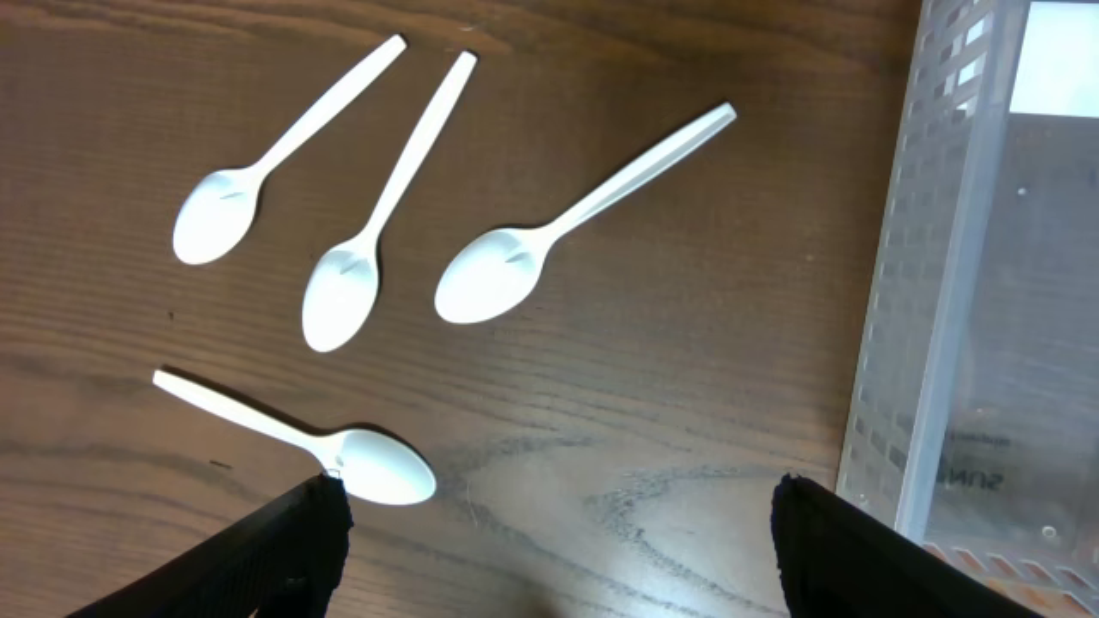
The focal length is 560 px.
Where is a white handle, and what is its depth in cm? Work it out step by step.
Location: (375, 62)
Endpoints: (255, 170), (402, 40)
Size in pixels = √((402 - 255)² + (170 - 40)²) = 196 px
Physical size ≈ 10.1 cm
Distance = focal length × physical size / size in pixels = 560 × 10.1 / 196 = 28.9 cm
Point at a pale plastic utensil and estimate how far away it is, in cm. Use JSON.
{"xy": [387, 478], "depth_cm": 29.1}
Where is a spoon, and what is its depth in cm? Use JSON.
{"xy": [490, 277], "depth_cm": 27.4}
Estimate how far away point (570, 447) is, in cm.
27.7
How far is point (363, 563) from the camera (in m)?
0.30
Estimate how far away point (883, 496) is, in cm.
21.1
